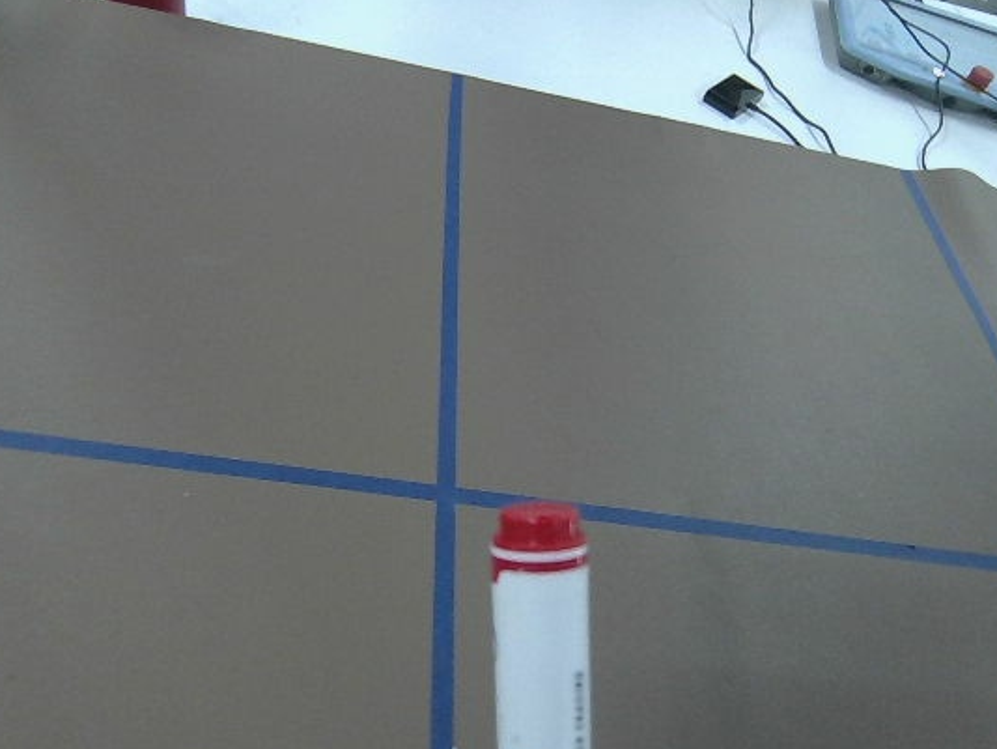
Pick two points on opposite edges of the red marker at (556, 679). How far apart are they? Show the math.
Physical size: about 1.8 cm
Edge pixels: (496, 681), (591, 678)
Size in the image = sqrt((591 - 496)^2 + (681 - 678)^2) = 95 px
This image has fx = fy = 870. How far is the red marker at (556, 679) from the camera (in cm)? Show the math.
Distance = focal length * physical size / size in the image = 870 * 1.8 / 95 = 16.5 cm
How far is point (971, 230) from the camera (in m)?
0.748
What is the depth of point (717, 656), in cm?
43.6
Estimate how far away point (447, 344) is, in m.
0.531
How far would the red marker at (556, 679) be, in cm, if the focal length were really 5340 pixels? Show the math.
Distance = focal length * physical size / size in the image = 5340 * 1.8 / 95 = 101.2 cm
